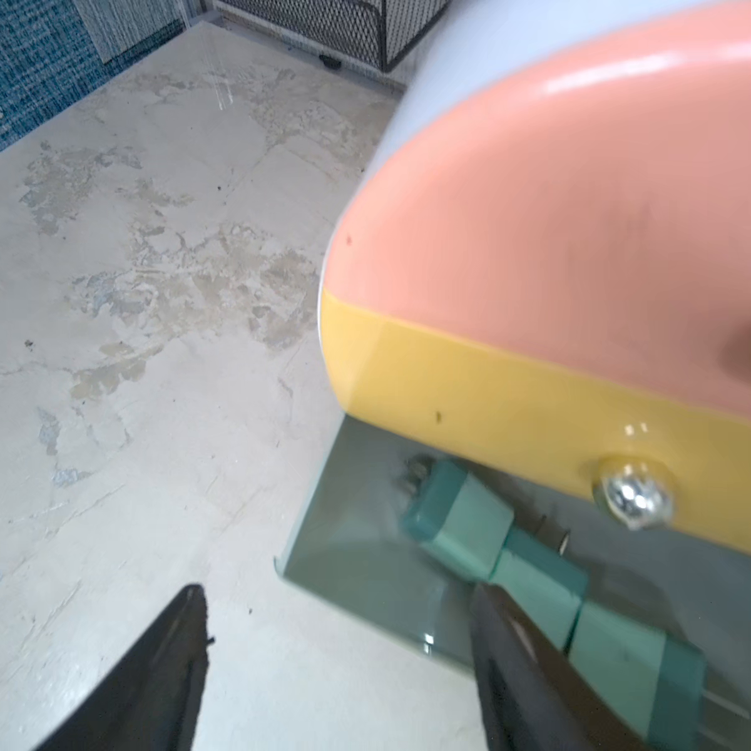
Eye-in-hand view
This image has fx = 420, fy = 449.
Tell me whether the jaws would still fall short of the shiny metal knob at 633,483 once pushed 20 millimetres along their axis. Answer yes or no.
yes
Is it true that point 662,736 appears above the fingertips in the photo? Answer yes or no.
no
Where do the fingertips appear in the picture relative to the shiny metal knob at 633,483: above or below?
below
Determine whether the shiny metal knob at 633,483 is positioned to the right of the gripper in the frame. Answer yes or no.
yes
